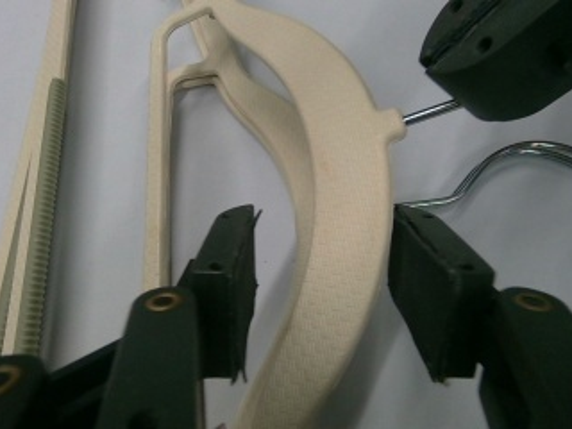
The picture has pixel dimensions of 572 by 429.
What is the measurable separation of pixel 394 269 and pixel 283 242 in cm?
4.6

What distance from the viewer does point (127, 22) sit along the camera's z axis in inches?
7.50

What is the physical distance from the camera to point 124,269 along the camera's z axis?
137 mm

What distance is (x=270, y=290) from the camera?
0.412 feet

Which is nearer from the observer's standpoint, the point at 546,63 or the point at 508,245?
the point at 546,63

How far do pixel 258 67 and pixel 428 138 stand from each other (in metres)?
0.077

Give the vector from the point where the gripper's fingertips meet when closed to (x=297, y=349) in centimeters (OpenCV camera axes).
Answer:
(-0.6, 2.7, -1.5)

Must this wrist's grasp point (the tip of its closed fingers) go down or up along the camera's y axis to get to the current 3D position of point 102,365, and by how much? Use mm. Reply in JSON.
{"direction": "down", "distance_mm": 19}

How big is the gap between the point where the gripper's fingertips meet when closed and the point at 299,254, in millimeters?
14

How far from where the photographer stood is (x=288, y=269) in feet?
0.418

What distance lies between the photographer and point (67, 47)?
0.610ft

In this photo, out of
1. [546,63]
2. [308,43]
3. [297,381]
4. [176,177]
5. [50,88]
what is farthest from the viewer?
[50,88]

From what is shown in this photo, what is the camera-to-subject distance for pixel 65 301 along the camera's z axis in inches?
5.34

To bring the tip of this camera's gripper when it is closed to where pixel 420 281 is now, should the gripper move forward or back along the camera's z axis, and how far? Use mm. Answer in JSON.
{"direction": "back", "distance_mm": 32}

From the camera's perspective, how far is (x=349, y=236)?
9.5 cm

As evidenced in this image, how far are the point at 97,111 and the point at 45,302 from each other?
84 mm

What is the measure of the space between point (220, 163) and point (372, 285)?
8.5 cm

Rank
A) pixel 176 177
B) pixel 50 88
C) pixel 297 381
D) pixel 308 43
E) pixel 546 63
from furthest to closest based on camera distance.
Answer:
pixel 50 88 → pixel 176 177 → pixel 308 43 → pixel 297 381 → pixel 546 63

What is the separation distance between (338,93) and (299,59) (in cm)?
1.8

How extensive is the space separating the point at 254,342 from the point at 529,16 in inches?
4.04

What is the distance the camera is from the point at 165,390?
1.99 inches

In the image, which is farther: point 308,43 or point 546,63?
point 308,43

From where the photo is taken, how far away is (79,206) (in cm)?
15.1

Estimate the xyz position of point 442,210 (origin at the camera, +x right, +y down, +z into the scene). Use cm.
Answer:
(5.1, -0.1, 12.7)

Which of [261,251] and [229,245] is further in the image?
[261,251]

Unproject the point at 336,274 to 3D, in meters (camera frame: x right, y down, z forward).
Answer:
(0.013, 0.015, 0.100)

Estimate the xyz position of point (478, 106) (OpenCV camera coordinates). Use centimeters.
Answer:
(3.9, -2.2, 7.8)
